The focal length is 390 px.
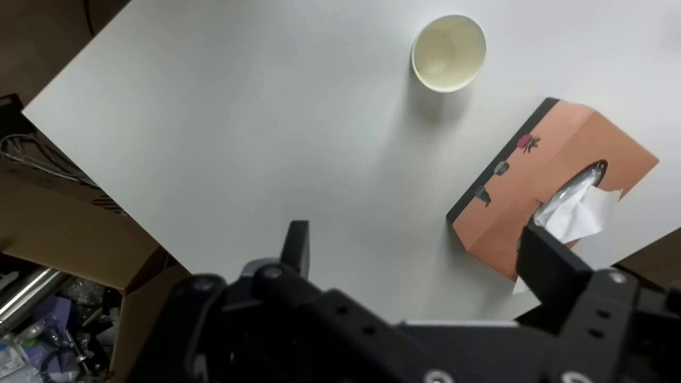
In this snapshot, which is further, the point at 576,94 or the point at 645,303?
the point at 576,94

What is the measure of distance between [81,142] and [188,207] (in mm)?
189

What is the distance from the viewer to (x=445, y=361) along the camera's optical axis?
0.250ft

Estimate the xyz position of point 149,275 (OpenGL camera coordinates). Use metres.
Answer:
(-0.551, -0.234, -1.118)

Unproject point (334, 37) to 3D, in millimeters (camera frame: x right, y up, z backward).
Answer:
(-10, 221, -552)

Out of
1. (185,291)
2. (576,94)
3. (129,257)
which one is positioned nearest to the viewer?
(185,291)

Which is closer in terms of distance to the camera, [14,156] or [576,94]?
[576,94]

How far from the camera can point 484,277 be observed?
2.270 feet

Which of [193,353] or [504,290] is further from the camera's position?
[504,290]

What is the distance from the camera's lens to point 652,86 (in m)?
0.571

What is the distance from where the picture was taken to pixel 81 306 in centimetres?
111.5

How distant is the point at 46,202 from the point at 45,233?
0.451 feet

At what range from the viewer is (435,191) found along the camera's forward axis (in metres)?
0.634

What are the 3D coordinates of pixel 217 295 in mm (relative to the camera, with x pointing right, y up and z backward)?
(-33, -27, -103)

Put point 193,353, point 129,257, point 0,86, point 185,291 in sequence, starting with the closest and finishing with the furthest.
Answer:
point 193,353, point 185,291, point 129,257, point 0,86

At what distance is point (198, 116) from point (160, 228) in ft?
0.691

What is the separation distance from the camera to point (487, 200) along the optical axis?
0.560m

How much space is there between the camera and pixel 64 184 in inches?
54.57

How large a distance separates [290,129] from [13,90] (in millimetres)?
1257

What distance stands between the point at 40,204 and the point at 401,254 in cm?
107.3

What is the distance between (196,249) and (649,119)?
29.56 inches

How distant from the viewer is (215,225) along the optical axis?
2.170 ft

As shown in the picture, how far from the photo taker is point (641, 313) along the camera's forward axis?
110 mm
